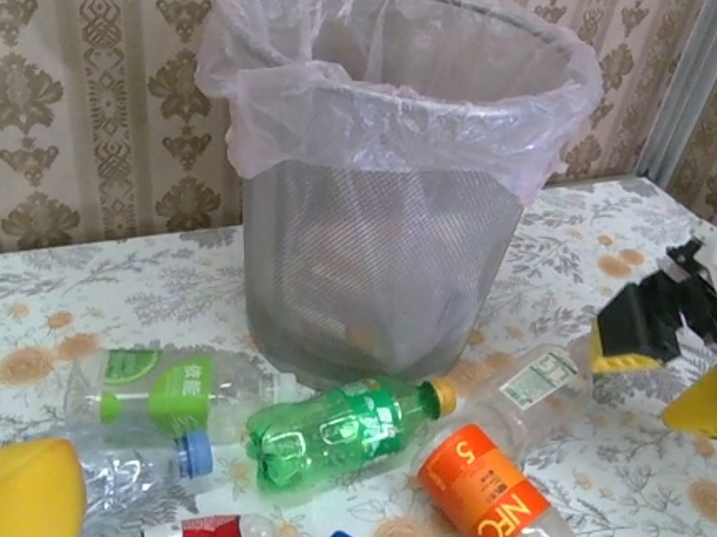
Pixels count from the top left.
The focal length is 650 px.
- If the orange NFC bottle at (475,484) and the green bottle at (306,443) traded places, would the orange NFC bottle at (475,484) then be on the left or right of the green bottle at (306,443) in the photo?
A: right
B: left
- B
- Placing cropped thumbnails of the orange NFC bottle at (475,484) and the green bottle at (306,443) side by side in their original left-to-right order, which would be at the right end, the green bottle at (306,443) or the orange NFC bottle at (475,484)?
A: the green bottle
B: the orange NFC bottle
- B
